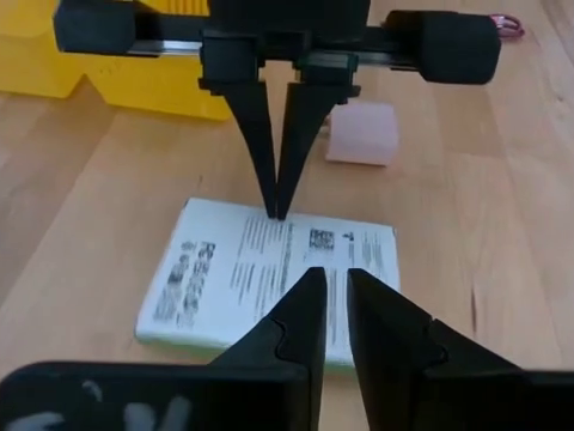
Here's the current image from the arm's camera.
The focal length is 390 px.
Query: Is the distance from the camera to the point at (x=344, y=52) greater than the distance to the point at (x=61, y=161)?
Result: no
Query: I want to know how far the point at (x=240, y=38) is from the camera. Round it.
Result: approx. 16 centimeters
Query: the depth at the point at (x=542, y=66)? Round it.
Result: approx. 35 centimeters
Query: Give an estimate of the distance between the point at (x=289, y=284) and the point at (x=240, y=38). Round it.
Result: approx. 11 centimeters
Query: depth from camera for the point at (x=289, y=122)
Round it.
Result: approx. 18 centimeters
